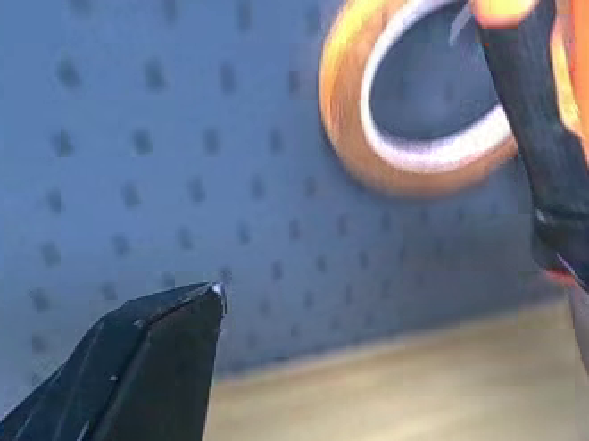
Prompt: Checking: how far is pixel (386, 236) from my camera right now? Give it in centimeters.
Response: 31.2 centimeters from the camera.

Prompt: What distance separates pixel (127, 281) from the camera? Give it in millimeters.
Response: 269 millimeters or so.

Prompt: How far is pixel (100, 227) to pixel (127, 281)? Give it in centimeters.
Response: Estimated: 2.8 centimeters.

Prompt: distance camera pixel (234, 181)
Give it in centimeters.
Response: Roughly 25.6 centimeters.

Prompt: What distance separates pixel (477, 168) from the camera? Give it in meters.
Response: Somewhere near 0.297 meters.

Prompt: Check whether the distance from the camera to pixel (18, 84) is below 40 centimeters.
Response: yes

